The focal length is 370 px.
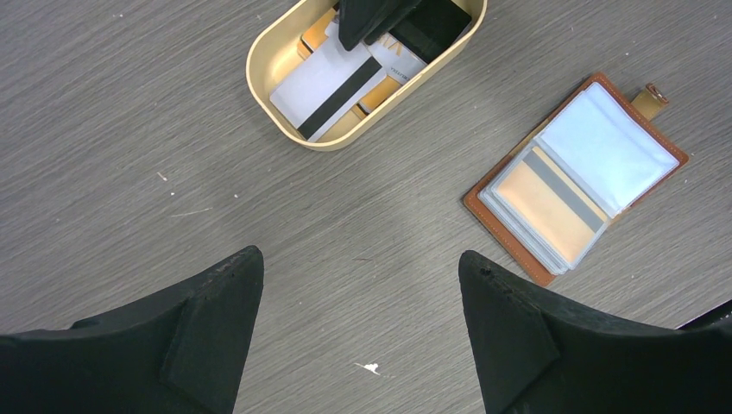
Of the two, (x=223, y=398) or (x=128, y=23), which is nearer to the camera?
(x=223, y=398)

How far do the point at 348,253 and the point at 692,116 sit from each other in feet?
1.035

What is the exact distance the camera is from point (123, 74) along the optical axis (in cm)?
32.2

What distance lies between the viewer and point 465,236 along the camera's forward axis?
0.319m

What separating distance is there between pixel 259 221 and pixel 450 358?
0.203m

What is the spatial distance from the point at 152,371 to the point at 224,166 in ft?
0.892

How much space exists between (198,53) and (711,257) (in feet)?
1.558

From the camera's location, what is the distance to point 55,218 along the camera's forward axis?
1.063 feet

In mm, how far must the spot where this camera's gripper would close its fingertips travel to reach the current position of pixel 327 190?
177

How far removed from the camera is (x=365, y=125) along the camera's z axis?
0.293m

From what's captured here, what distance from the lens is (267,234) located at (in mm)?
322

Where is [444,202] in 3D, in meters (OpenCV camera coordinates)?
(0.067, -0.006, 0.319)

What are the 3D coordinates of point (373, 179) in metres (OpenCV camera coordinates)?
(0.007, -0.025, 0.319)

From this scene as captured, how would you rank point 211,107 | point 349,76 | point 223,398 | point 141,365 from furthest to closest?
point 211,107, point 349,76, point 223,398, point 141,365

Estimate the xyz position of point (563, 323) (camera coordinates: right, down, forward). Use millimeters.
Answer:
(38, 22, 71)

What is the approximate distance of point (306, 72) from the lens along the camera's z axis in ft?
0.997

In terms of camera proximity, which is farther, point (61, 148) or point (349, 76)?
point (61, 148)

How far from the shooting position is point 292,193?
1.052 feet

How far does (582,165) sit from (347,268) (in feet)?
0.698

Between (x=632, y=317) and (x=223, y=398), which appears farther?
(x=632, y=317)

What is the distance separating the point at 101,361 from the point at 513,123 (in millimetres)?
323

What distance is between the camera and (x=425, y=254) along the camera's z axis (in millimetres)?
319

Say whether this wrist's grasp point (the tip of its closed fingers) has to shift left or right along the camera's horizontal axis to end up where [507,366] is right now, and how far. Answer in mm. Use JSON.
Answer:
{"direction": "right", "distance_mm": 40}

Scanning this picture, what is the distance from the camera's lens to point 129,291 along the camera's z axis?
1.063 ft

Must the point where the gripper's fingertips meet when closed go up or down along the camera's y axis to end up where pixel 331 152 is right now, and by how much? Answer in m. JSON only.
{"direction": "up", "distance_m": 0.067}

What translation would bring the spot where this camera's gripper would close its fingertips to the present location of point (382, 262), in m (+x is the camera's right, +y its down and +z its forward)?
(0.017, 0.028, 0.171)

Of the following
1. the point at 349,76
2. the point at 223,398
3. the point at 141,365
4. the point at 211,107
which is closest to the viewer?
the point at 141,365
